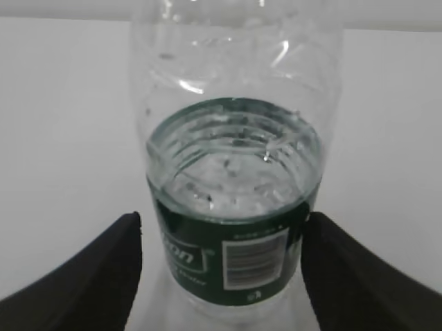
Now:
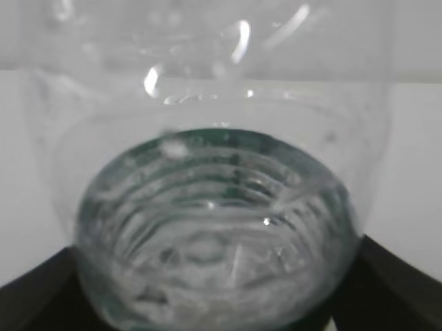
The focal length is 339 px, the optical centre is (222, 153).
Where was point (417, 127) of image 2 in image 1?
[378, 64]
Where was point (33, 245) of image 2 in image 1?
[103, 137]
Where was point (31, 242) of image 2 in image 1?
[101, 135]
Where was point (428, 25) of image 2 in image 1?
out of view
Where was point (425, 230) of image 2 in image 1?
[364, 129]
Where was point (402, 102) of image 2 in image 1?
[372, 46]
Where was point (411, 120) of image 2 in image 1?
[375, 60]
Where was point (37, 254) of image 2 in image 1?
[107, 142]
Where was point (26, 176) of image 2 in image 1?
[87, 97]
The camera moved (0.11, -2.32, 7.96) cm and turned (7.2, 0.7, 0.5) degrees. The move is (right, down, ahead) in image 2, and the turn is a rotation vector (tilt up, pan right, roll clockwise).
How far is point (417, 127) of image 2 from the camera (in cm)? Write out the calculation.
Match in image 1: (378, 64)
Lens distortion: small
With the camera's turn undone = (378, 64) rotated by (-7.2, -0.7, -0.5) degrees = (369, 107)
Shift in x = 369 − 417 = -48 px
Pixels from centre = 369 − 222 = 147 px
Depth = (focal length × move right − pixels from centre × move ahead) / shift = (339 × 0.11 − 147 × 7.96) / (-48) = (37.29 − 1170.12) / (-48) = -1132.83 / (-48) = 23.6 cm
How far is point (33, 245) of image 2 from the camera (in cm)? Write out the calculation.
Match in image 1: (103, 137)
Lens distortion: small
With the camera's turn undone = (103, 137) rotated by (-7.2, -0.7, -0.5) degrees = (98, 181)
Shift in x = 98 − 33 = 65 px
Pixels from centre = 98 − 222 = -124 px
Depth = (focal length × move right − pixels from centre × move ahead) / shift = (339 × 0.11 − (-124) × 7.96) / 65 = (37.29 − (-987.04)) / 65 = 1024.33 / 65 = 15.8 cm
